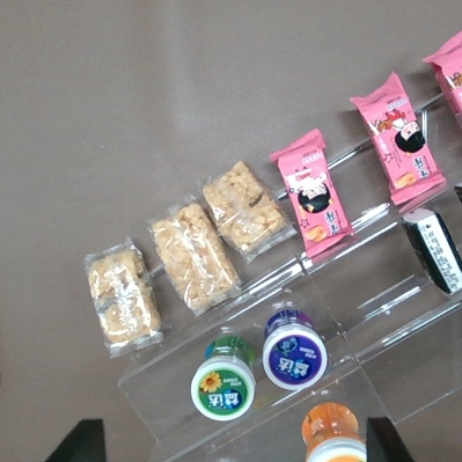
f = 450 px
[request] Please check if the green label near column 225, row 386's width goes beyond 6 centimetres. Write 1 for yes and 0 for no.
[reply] 0
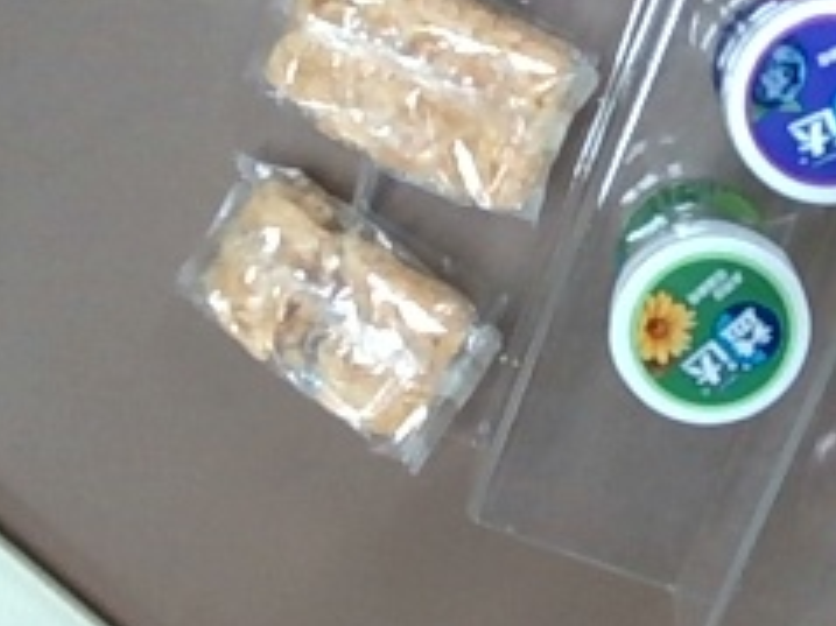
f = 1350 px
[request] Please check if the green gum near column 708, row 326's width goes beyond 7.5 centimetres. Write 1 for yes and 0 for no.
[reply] 0
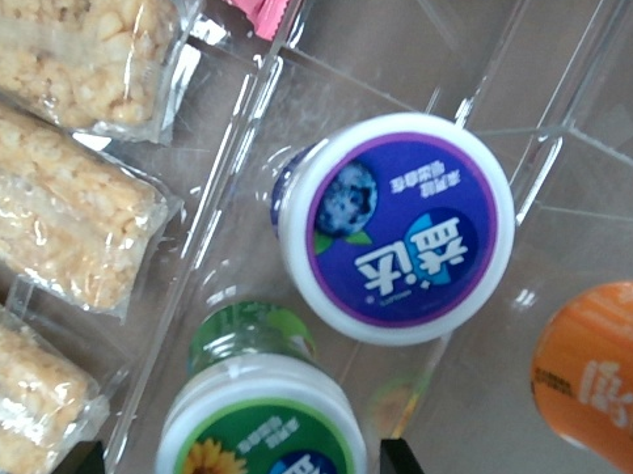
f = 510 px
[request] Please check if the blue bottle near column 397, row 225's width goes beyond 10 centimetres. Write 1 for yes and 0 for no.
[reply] 0
